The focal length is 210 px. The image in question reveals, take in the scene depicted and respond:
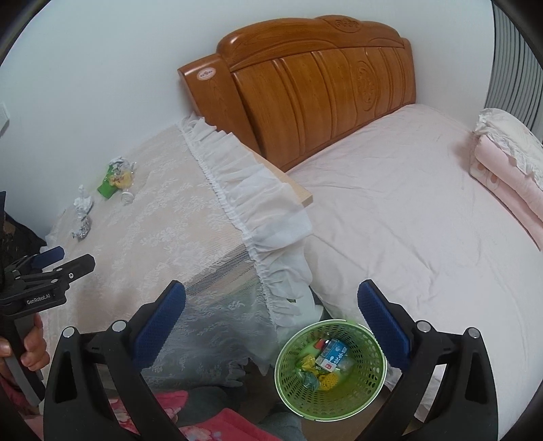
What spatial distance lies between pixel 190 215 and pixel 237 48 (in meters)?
0.552

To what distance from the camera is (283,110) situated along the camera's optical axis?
640mm

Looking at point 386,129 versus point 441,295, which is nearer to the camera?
point 441,295

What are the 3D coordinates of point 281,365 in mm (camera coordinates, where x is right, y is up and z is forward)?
(26, -341, 418)

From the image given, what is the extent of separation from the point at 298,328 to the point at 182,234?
391mm

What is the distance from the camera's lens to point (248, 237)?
0.277 m

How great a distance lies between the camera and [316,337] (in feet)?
1.939

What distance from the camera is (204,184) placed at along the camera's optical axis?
0.369 meters

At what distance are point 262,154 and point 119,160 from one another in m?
0.478

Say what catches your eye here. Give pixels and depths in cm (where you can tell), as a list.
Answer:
- green basket (291, 390): 42.0 cm
- pink sheet (424, 217): 57.7 cm
- blue carton (332, 355): 56.0 cm
- pink garment (217, 427)

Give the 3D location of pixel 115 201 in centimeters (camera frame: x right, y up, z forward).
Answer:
(-39.6, 5.7, 42.7)

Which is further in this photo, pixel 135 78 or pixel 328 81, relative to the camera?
pixel 328 81

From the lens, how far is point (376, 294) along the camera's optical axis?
0.089 meters

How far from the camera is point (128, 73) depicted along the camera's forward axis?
406mm

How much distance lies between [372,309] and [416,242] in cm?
60.5

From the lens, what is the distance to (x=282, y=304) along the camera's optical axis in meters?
0.380

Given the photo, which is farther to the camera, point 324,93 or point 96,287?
point 324,93

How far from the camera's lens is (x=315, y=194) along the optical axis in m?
0.712
